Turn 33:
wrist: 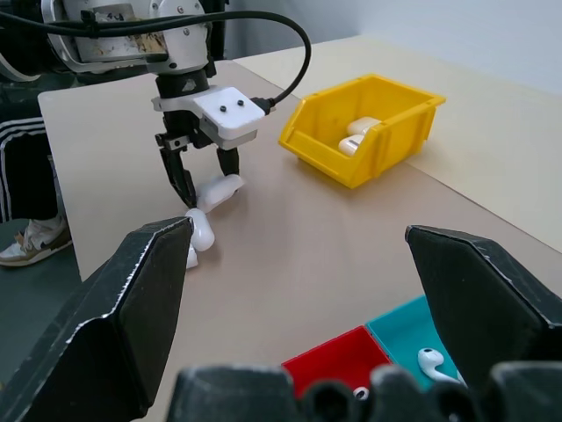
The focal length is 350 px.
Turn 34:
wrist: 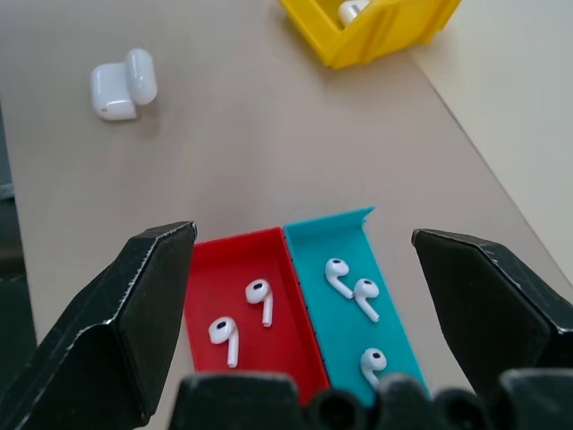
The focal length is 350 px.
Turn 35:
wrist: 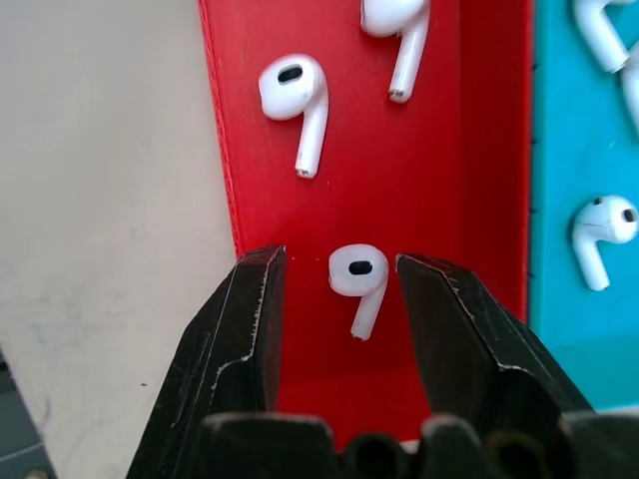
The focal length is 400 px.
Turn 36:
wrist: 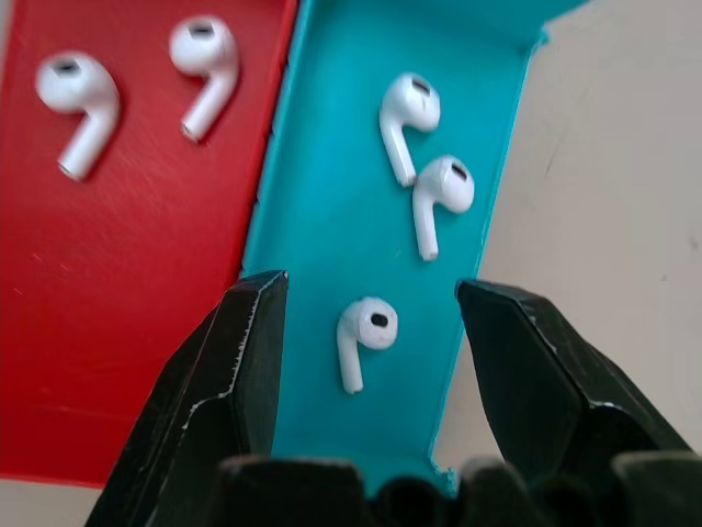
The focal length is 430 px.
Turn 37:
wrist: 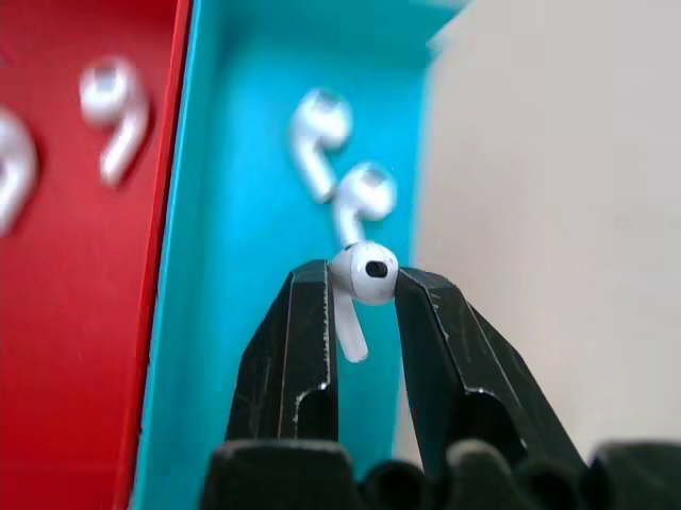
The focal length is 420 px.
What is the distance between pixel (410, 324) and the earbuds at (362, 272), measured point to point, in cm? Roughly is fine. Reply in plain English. Approximately 2 cm.
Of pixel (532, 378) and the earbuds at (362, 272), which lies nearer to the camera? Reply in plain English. Pretty sure it's pixel (532, 378).
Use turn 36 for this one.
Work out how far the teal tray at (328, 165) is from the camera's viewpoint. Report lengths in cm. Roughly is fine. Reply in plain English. Somewhere near 13 cm.
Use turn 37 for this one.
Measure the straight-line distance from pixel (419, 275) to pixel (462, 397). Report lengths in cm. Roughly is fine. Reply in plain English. About 3 cm.
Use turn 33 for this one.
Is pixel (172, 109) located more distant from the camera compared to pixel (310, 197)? No.
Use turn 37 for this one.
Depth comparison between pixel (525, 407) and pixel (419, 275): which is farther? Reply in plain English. I'd go with pixel (419, 275).
